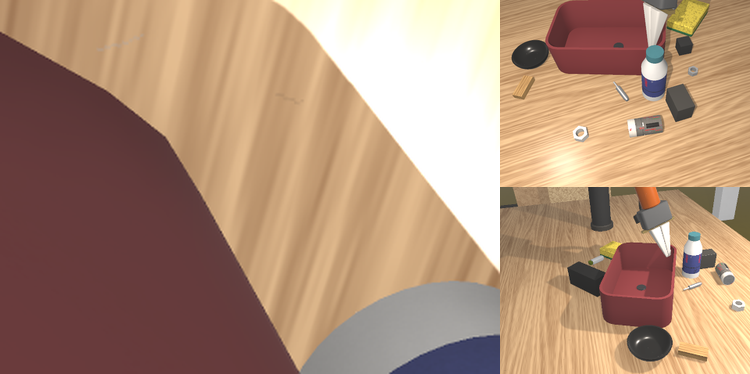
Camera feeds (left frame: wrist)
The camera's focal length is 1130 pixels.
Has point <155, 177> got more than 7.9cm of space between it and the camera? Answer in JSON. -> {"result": true}
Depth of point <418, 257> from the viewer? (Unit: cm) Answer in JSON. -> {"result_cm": 17.5}
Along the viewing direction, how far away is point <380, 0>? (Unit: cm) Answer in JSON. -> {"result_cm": 15.2}
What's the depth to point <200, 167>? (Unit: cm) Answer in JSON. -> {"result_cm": 15.6}
